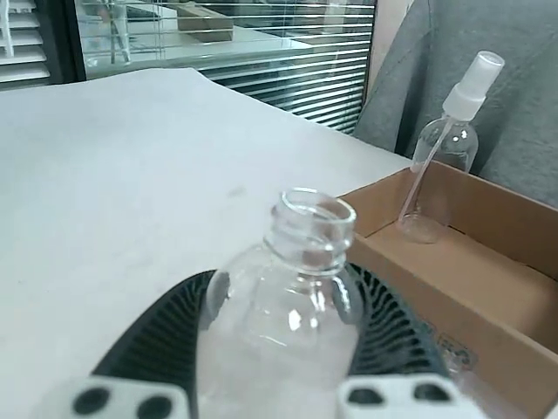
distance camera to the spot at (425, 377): 3 in
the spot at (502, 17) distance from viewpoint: 15 in
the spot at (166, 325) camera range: 4 in
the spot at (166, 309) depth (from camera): 4 in
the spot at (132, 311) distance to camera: 10 in
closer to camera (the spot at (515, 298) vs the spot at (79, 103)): the spot at (515, 298)
